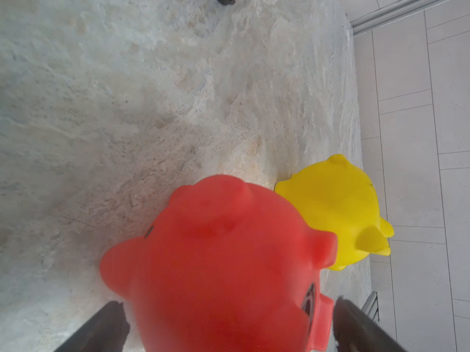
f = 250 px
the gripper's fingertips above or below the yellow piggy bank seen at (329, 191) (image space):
Below
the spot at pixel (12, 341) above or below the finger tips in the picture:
Below
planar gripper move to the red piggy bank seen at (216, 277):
Left by 0.2 inches, then up by 0.3 inches
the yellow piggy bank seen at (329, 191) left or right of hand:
Right
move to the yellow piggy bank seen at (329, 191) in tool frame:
Right by 4.2 inches, then down by 2.1 inches, then forward by 6.5 inches
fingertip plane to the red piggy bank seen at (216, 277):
0.2 inches
